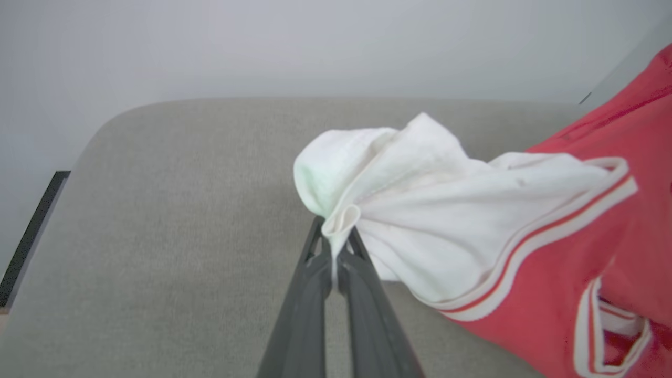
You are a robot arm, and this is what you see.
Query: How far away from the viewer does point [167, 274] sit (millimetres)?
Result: 221mm
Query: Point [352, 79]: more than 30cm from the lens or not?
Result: Yes
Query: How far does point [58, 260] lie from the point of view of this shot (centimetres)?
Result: 22.8cm
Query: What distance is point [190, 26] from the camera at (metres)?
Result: 0.408m
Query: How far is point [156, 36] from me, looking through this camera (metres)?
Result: 0.416m
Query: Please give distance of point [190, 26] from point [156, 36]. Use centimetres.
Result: 6.4cm
